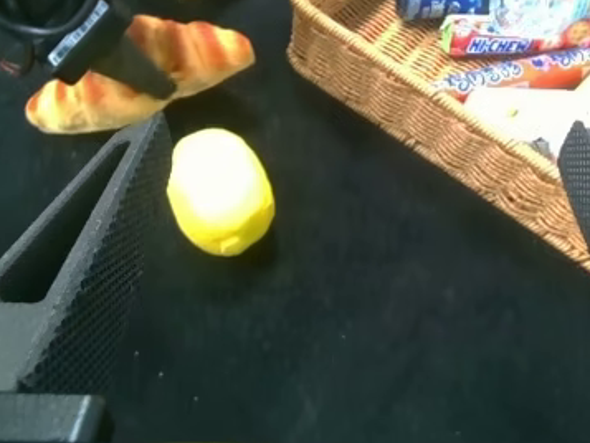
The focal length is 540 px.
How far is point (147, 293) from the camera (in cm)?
32.9
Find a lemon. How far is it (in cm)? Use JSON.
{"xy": [220, 195], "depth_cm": 30.9}
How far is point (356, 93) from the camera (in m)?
0.40
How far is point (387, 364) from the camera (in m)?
0.32
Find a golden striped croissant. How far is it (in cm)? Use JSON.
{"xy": [202, 52], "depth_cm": 35.4}
